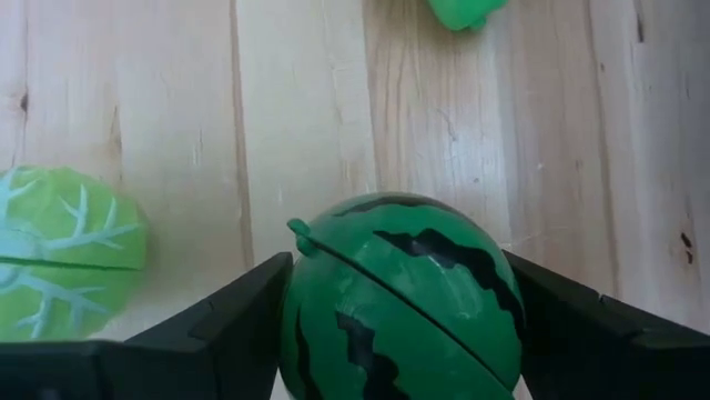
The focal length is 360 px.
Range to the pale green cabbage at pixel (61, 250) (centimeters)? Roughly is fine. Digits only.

8

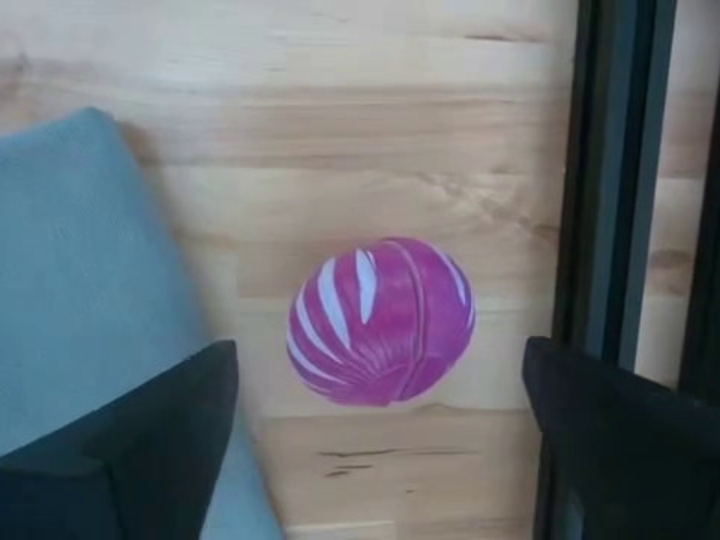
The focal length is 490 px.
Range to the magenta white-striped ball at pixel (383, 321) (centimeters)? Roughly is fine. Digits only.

12

